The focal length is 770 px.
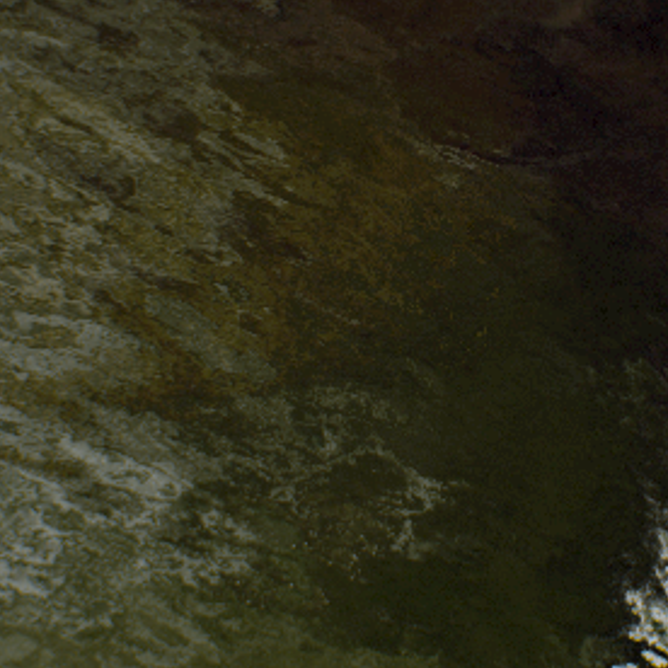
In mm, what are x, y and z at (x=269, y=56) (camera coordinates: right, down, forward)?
(-115, -519, 1446)

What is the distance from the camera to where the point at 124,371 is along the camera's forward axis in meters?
1.27

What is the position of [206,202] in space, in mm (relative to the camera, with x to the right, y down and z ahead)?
(-204, -230, 1370)

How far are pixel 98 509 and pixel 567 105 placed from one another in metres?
1.14

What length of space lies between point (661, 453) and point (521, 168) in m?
0.65

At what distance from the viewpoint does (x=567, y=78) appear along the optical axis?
1546 millimetres

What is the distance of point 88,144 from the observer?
1337mm

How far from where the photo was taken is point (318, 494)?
51.5 inches

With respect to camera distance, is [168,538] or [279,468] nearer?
[279,468]

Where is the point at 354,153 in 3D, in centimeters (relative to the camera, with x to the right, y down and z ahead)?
(4, -34, 146)

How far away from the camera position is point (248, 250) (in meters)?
1.37

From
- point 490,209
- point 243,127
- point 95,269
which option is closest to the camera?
point 95,269

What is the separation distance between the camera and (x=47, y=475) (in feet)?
4.40

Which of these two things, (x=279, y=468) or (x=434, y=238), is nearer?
(x=279, y=468)

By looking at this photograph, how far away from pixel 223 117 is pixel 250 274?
0.96ft

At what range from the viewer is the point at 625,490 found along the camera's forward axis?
147cm

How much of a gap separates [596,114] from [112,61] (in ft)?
3.10

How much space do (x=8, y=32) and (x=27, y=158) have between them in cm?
22

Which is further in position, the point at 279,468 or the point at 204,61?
the point at 204,61

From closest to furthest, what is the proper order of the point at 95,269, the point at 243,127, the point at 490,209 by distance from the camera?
the point at 95,269
the point at 243,127
the point at 490,209

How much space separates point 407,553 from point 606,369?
52 centimetres

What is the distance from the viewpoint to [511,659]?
1.72 metres

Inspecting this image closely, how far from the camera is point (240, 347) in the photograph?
1.32 metres
